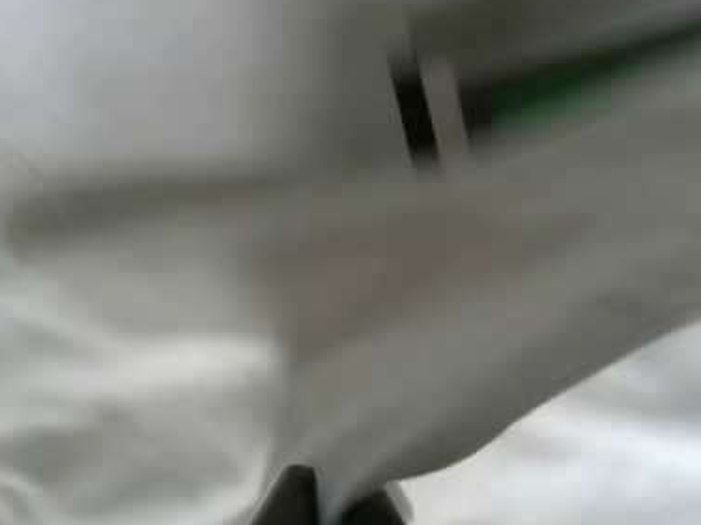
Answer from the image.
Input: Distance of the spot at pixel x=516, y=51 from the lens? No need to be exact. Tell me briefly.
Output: Looks like 120 millimeters.
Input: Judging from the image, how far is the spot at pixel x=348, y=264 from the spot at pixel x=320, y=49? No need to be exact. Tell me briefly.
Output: Roughly 46 millimeters in a straight line.
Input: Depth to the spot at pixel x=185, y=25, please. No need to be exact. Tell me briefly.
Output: I'd estimate 135 millimeters.
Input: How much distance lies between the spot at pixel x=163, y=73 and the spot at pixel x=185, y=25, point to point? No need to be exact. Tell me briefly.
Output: About 12 millimeters, straight-line.
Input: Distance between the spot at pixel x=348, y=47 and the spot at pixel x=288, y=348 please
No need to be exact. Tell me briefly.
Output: Close to 68 millimeters.
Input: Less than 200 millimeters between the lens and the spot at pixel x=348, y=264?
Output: yes
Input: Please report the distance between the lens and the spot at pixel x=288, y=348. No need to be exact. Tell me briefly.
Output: The camera is 142 millimeters from the spot at pixel x=288, y=348.
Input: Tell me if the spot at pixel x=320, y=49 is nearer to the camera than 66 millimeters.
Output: no
